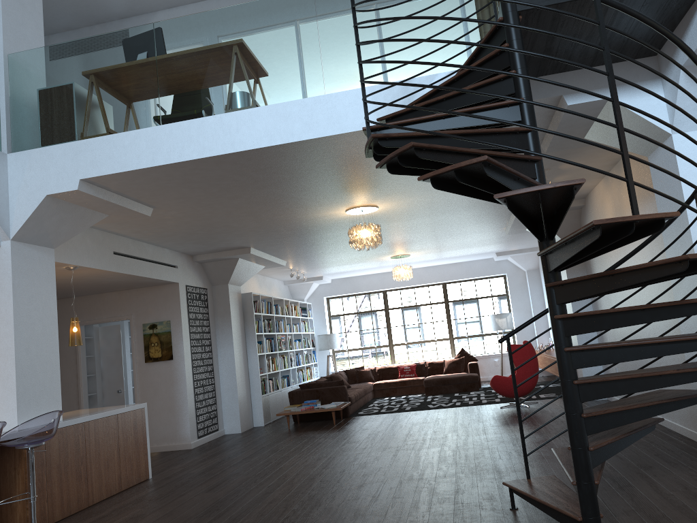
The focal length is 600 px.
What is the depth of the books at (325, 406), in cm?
1010.0
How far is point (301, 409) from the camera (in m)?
10.159
